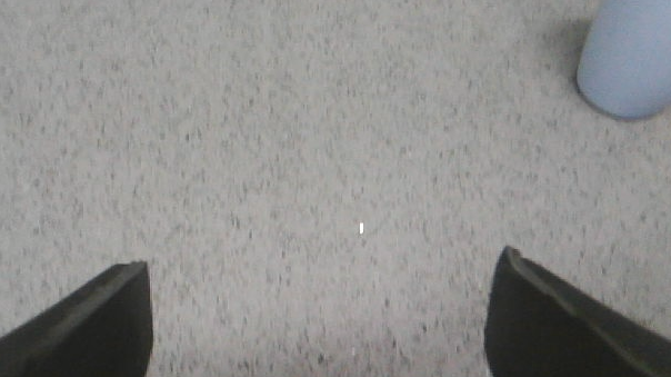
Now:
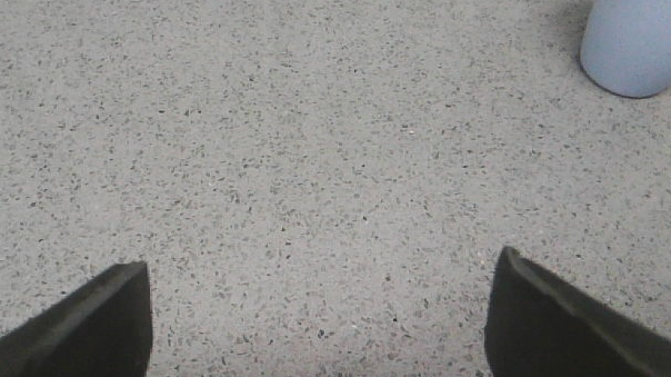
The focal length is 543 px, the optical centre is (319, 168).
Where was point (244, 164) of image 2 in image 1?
[245, 187]
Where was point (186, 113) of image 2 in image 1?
[186, 137]
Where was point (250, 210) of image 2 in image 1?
[250, 236]
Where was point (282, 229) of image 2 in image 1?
[282, 254]
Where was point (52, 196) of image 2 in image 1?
[54, 222]
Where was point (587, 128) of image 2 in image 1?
[583, 150]
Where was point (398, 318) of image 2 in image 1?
[397, 345]
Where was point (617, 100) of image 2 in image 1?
[613, 122]
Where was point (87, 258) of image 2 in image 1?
hidden
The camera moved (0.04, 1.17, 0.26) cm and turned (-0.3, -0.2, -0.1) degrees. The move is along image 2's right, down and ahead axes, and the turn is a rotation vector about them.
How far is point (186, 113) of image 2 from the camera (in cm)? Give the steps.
In image 1: (186, 137)
Lens distortion: small
Without the rotation = (186, 137) rotated by (0.3, 0.2, 0.1) degrees = (188, 134)
Disparity in y = 134 − 113 = 21 px
Pixels from centre = 134 − 168 = -34 px
Depth = (focal length × move down − pixels from centre × move ahead) ÷ disparity = (543 × 1.17 − (-34) × 0.26) ÷ 21 = (635.31 − (-8.84)) ÷ 21 = 644.15 ÷ 21 = 30.7 cm
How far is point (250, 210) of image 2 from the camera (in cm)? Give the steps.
In image 1: (250, 236)
Lens distortion: small
Without the rotation = (250, 236) rotated by (0.3, 0.2, 0.1) degrees = (252, 233)
Disparity in y = 233 − 210 = 23 px
Pixels from centre = 233 − 168 = 65 px
Depth = (focal length × move down − pixels from centre × move ahead) ÷ disparity = (543 × 1.17 − 65 × 0.26) ÷ 23 = (635.31 − 16.9) ÷ 23 = 618.41 ÷ 23 = 26.9 cm
